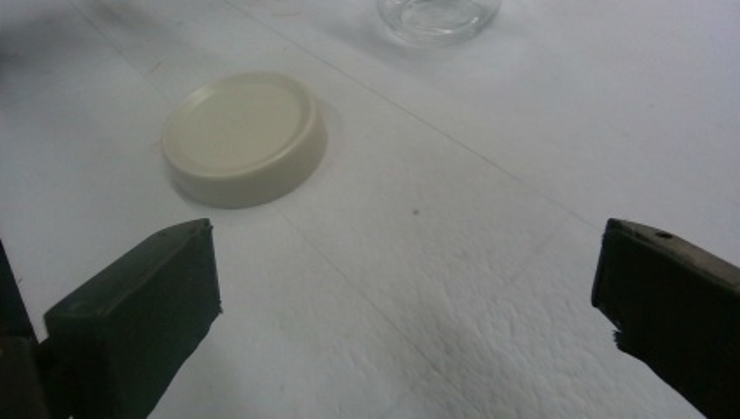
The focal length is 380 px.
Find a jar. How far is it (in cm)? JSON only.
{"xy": [437, 18], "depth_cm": 27.0}
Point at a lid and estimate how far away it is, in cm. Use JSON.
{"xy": [243, 135], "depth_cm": 18.8}
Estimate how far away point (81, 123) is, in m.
0.235
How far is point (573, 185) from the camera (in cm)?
17.9
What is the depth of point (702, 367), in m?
0.064
